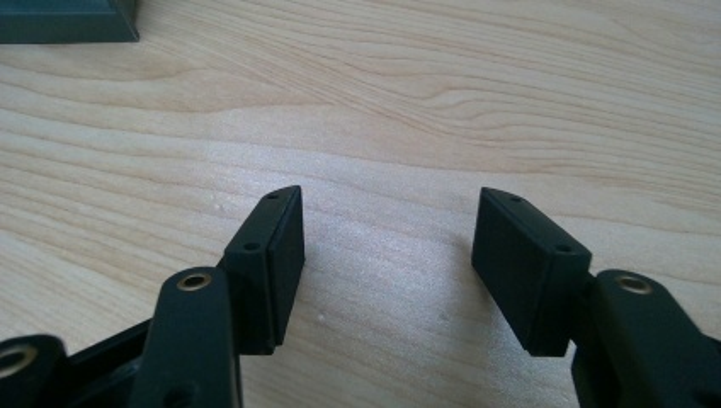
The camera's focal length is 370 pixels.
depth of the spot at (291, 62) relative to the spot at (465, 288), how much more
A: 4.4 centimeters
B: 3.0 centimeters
A
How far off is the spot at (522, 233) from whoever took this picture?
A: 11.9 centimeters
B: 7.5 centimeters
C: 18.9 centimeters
B
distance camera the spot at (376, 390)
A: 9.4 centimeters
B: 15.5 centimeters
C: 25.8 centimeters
A
